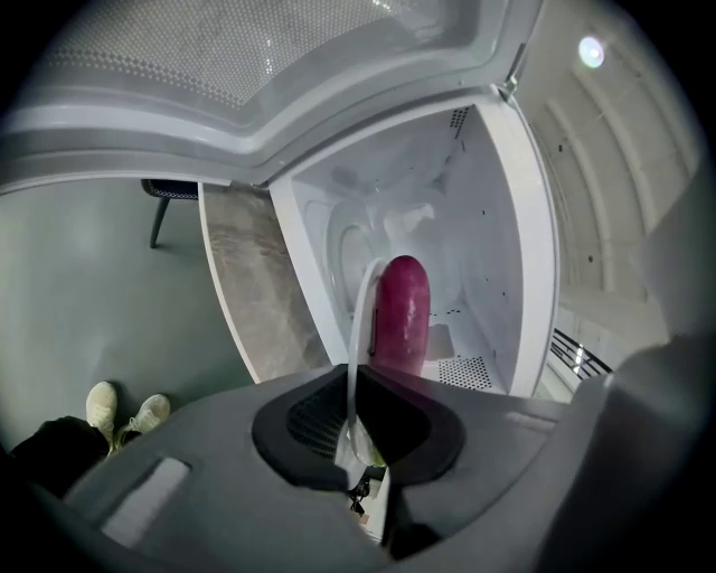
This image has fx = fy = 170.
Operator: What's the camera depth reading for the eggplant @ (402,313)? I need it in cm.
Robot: ~12.1 cm
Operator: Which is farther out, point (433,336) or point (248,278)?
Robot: point (433,336)
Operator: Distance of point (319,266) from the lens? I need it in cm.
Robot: ~16.1 cm
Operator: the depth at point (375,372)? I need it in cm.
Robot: ~9.3 cm
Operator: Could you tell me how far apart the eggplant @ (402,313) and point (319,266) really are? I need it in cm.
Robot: ~8.9 cm
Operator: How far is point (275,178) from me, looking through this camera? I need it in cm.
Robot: ~14.7 cm
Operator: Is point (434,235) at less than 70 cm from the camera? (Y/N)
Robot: Y
